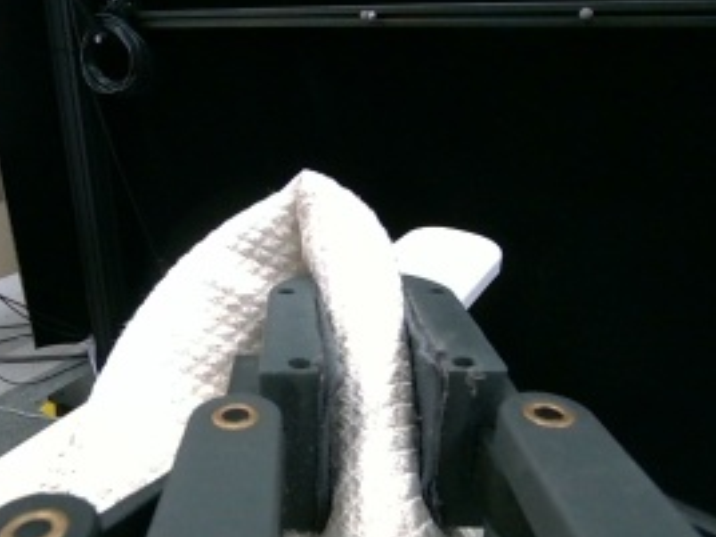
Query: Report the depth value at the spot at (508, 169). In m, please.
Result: About 1.09 meters from the camera.
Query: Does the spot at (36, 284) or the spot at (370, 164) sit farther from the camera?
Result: The spot at (36, 284) is the farther one.
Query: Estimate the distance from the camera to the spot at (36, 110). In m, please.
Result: I'd say 1.34 meters.
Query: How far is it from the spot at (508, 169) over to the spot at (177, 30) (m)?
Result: Estimated: 0.78 meters.
